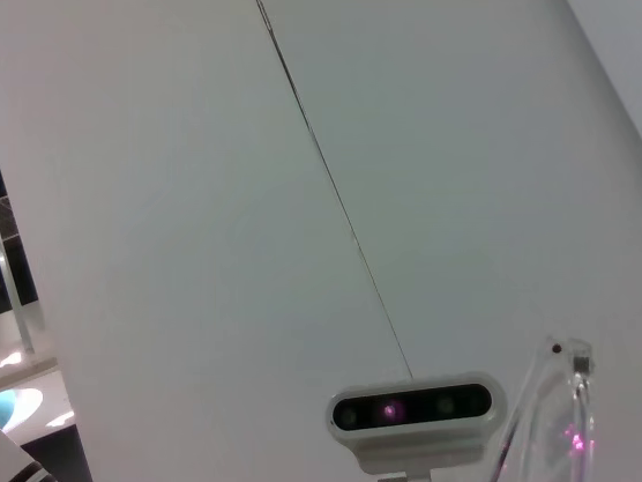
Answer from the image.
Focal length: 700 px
(1) How far is the surface at (430, 134) to the surface at (306, 36)?
[A] 208mm
[B] 539mm
[C] 335mm
Solution: A
(2) Find the depth of the surface at (110, 294).
[A] 1589mm
[B] 2942mm
[C] 859mm
[D] 464mm
Solution: C
(3) Give the 3D distance separating the surface at (121, 243) and the surface at (462, 138).
[A] 1993mm
[B] 436mm
[C] 932mm
[D] 4264mm
Solution: B
(4) Can you tell how far the surface at (112, 455) is from the camera?
[A] 817mm
[B] 464mm
Solution: A
